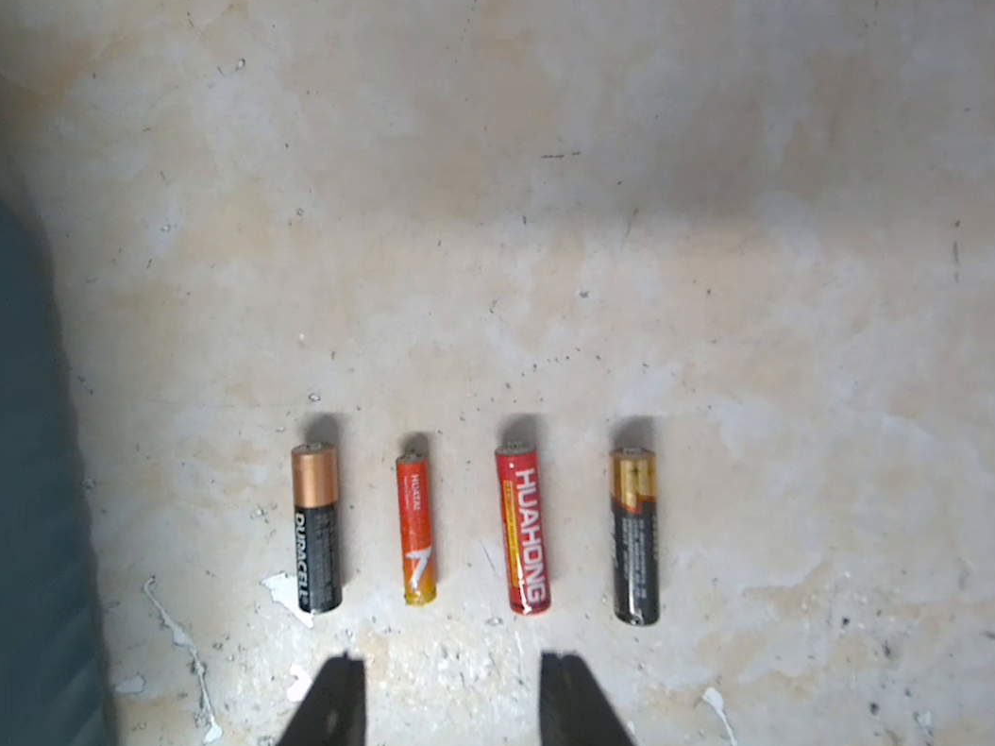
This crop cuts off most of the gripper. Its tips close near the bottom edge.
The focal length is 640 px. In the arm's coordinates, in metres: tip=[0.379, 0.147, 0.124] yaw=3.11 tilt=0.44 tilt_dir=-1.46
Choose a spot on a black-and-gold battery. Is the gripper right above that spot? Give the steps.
Black-and-gold battery: at (634, 536)
Where the gripper would land: (459, 492)
Error right in the image ≈ 0.052 m
Error up in the image ≈ -0.008 m
Image right, in the arm's axes = (cos(yaw), sin(yaw)) = (cos(3.11), sin(3.11)) = (-1.000, 0.032)
Image up, in the arm's axes = (-sin(yaw), cos(yaw)) = (-0.032, -1.000)
Move = error right × image right + error up × image up = 0.052 × (-1.000, 0.032) + (-0.008) × (-0.032, -1.000) = (-0.052, 0.010) m
New position = tip + move = (0.379, 0.147) + (-0.052, 0.010) = (0.327, 0.157) m
Distance to move = √((-0.052)² + 0.010²) = 0.053 m
Lined up (within 0.02 m)? 0.053 ≥ 0.02, so no
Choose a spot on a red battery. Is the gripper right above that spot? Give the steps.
Red battery: at (523, 531)
Where the gripper would land: (459, 492)
Error right in the image ≈ 0.019 m
Error up in the image ≈ -0.007 m
Image right, in the arm's axes = (cos(yaw), sin(yaw)) = (cos(3.11), sin(3.11)) = (-1.000, 0.032)
Image up, in the arm's axes = (-sin(yaw), cos(yaw)) = (-0.032, -1.000)
Move = error right × image right + error up × image up = 0.019 × (-1.000, 0.032) + (-0.007) × (-0.032, -1.000) = (-0.019, 0.008) m
New position = tip + move = (0.379, 0.147) + (-0.019, 0.008) = (0.360, 0.155) m
Distance to move = √((-0.019)² + 0.008²) = 0.021 m
Lined up (within 0.02 m)? 0.021 ≥ 0.02, so no
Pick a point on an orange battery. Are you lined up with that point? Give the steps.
Orange battery: at (414, 519)
Where the gripper would land: (459, 492)
Error right in the image ≈ -0.014 m
Error up in the image ≈ -0.006 m
Image right, in the arm's axes = (cos(yaw), sin(yaw)) = (cos(3.11), sin(3.11)) = (-1.000, 0.032)
Image up, in the arm's axes = (-sin(yaw), cos(yaw)) = (-0.032, -1.000)
Move = error right × image right + error up × image up = -0.014 × (-1.000, 0.032) + (-0.006) × (-0.032, -1.000) = (0.014, 0.006) m
New position = tip + move = (0.379, 0.147) + (0.014, 0.006) = (0.393, 0.153) m
Distance to move = √(0.014² + 0.006²) = 0.015 m
Lined up (within 0.02 m)? 0.015 < 0.02, so yes
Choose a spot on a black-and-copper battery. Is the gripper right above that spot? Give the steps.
Black-and-copper battery: at (314, 528)
Where the gripper would land: (459, 492)
Error right in the image ≈ -0.045 m
Error up in the image ≈ -0.008 m
Image right, in the arm's axes = (cos(yaw), sin(yaw)) = (cos(3.11), sin(3.11)) = (-1.000, 0.032)
Image up, in the arm's axes = (-sin(yaw), cos(yaw)) = (-0.032, -1.000)
Move = error right × image right + error up × image up = -0.045 × (-1.000, 0.032) + (-0.008) × (-0.032, -1.000) = (0.045, 0.007) m
New position = tip + move = (0.379, 0.147) + (0.045, 0.007) = (0.424, 0.154) m
Distance to move = √(0.045² + 0.007²) = 0.046 m
Lined up (within 0.02 m)? 0.046 ≥ 0.02, so no
